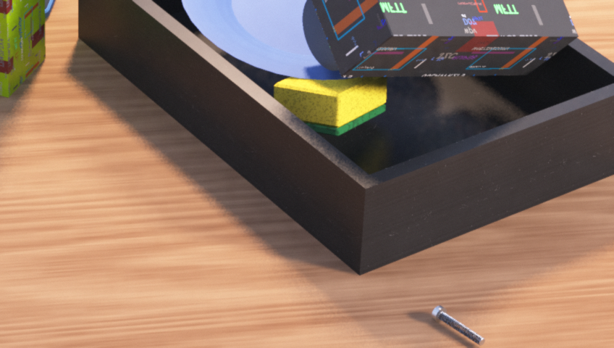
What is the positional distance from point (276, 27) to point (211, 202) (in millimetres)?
179

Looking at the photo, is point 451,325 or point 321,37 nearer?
point 451,325

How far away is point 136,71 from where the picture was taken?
2068 mm

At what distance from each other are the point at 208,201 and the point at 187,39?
130 millimetres

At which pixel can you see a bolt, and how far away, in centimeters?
(443, 316), 183.5 centimeters

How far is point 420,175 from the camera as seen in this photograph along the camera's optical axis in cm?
186.9

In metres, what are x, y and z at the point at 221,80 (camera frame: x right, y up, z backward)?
(-0.064, 0.069, -1.962)

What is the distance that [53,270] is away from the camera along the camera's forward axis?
1872 millimetres

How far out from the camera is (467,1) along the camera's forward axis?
1.927 m

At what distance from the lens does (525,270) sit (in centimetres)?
189.7

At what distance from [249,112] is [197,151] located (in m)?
0.080

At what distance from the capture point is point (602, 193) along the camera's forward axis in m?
1.982

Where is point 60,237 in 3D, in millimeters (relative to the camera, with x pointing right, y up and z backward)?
(-178, -46, -1905)

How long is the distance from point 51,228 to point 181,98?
0.170m

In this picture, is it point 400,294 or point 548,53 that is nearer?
point 400,294

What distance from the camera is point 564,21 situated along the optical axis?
78.31 inches

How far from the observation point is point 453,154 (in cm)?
188.2

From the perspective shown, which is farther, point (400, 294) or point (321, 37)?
point (321, 37)
